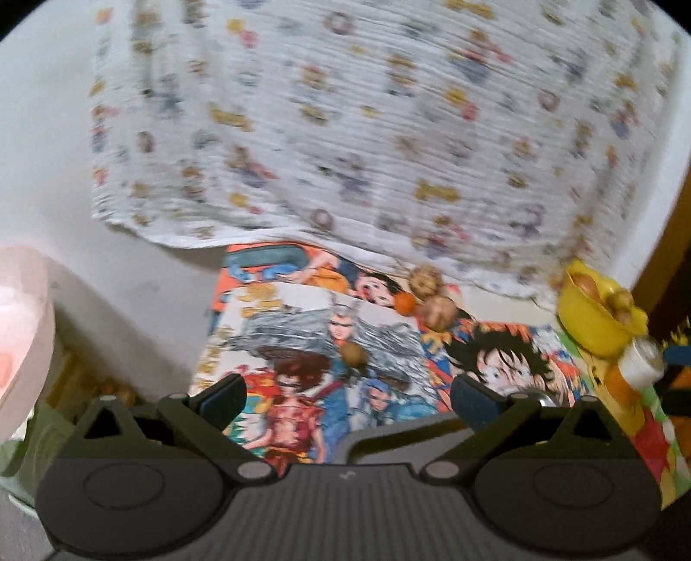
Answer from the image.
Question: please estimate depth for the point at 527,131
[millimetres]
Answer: 374 millimetres.

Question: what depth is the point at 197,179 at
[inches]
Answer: 16.5 inches.

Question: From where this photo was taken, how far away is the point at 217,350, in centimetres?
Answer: 30.0 centimetres.

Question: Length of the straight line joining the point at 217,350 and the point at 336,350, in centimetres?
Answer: 13.3 centimetres.

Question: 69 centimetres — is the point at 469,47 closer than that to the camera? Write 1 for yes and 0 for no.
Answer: 1

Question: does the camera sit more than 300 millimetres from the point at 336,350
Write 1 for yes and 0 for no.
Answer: 1

